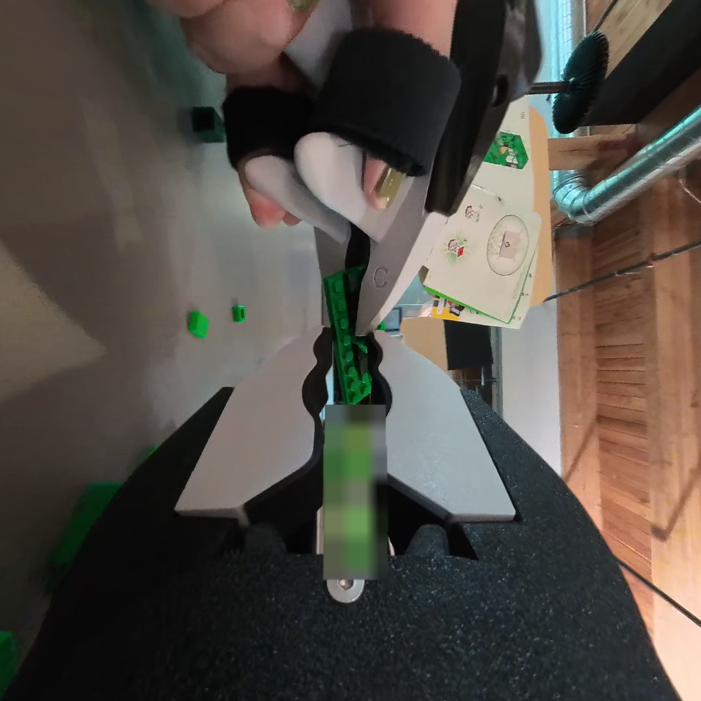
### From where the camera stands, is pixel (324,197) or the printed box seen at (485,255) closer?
pixel (324,197)

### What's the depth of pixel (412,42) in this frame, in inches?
3.2 in

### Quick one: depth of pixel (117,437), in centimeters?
8.4 cm

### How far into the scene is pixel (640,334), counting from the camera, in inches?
124.9 in

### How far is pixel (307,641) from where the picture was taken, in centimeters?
4.2 cm

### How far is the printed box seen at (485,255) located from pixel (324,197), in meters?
0.428 m

